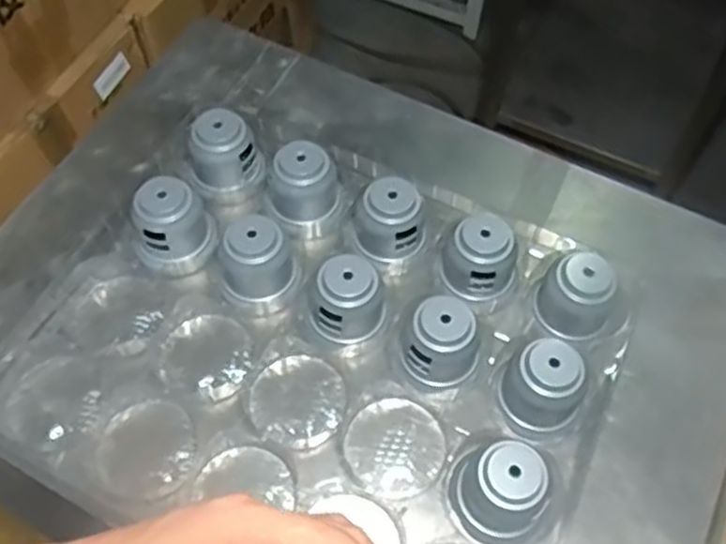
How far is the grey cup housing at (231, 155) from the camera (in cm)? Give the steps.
Endpoints: (225, 108), (225, 203)
True span ~ 10.8 cm
Span in pixels = 203 - 108 = 95 px
Focal length ~ 740 px
Distance from the camera = focal length * true span / span in pixels = 740 * 10.8 / 95 = 84.1 cm
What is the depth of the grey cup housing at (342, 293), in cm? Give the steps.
Endpoints: (347, 253), (347, 344)
True span ~ 9.1 cm
Span in pixels = 344 - 253 = 91 px
Distance from the camera = focal length * true span / span in pixels = 740 * 9.1 / 91 = 74.0 cm
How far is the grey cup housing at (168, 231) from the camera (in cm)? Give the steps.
Endpoints: (173, 176), (173, 276)
True span ~ 10.5 cm
Span in pixels = 276 - 176 = 100 px
Distance from the camera = focal length * true span / span in pixels = 740 * 10.5 / 100 = 77.7 cm
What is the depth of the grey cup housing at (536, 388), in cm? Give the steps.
Endpoints: (541, 338), (540, 436)
True span ~ 9.4 cm
Span in pixels = sqrt((541 - 540)**2 + (436 - 338)**2) = 98 px
Distance from the camera = focal length * true span / span in pixels = 740 * 9.4 / 98 = 71.0 cm
